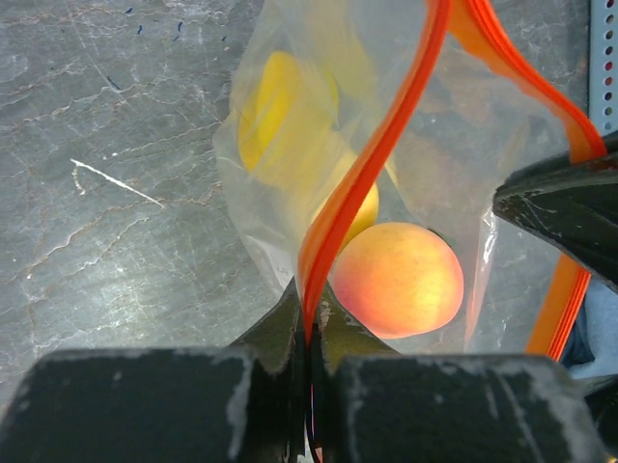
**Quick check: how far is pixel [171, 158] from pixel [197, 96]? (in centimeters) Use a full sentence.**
The vector from pixel [171, 158] to pixel [197, 96] has a length of 5.0 cm.

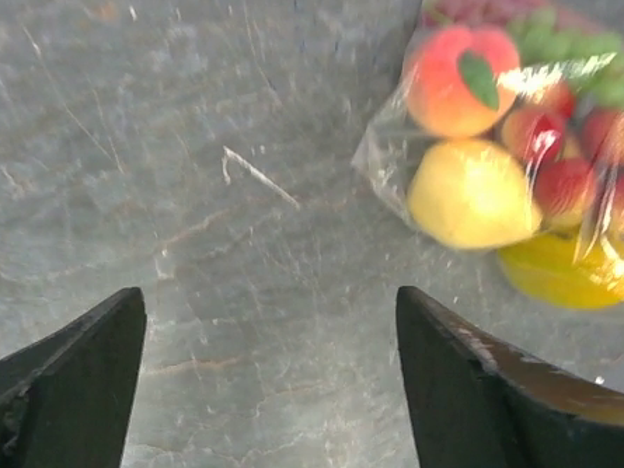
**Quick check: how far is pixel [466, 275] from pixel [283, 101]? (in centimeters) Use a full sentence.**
The vector from pixel [466, 275] to pixel [283, 101] has a length of 19.2 cm.

